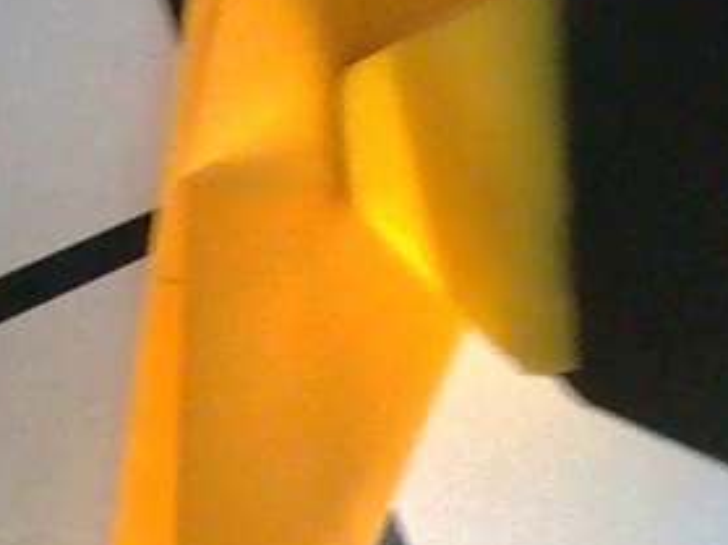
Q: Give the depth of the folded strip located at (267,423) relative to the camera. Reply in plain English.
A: The depth is 11.2 centimetres.
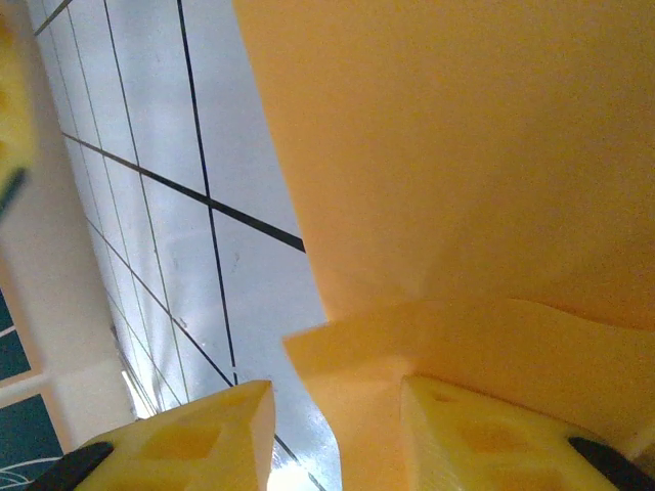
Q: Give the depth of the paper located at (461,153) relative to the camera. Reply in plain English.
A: The depth is 7.0 centimetres.
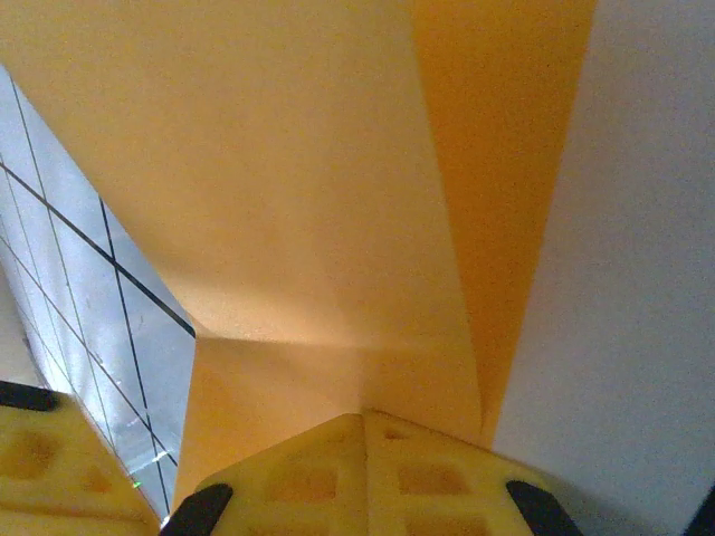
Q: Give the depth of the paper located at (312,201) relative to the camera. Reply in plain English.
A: The depth is 8.0 centimetres.
